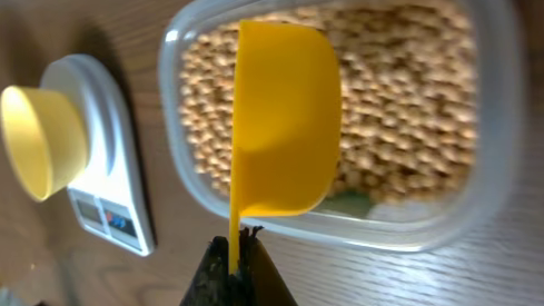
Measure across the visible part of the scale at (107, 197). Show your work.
Physical size: about 22.2 cm
Edge pixels: (72, 54), (122, 247)
Apparent size = sqrt((122 - 72)^2 + (247 - 54)^2) = 199 px
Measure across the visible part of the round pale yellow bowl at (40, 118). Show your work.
Physical size: about 10.2 cm
Edge pixels: (28, 88), (62, 188)
Apparent size = sqrt((62 - 28)^2 + (188 - 88)^2) = 106 px
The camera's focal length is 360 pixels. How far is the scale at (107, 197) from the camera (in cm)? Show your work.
Depth = focal length * physical size / apparent size = 360 * 22.2 / 199 = 40.2 cm
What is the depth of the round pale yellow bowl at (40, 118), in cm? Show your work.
Depth = focal length * physical size / apparent size = 360 * 10.2 / 106 = 34.6 cm
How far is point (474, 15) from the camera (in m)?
0.11
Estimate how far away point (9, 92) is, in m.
0.36
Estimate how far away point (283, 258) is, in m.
0.28
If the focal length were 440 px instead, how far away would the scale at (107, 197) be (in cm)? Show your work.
Depth = focal length * physical size / apparent size = 440 * 22.2 / 199 = 49.1 cm
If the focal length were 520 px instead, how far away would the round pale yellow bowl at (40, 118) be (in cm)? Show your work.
Depth = focal length * physical size / apparent size = 520 * 10.2 / 106 = 50.0 cm
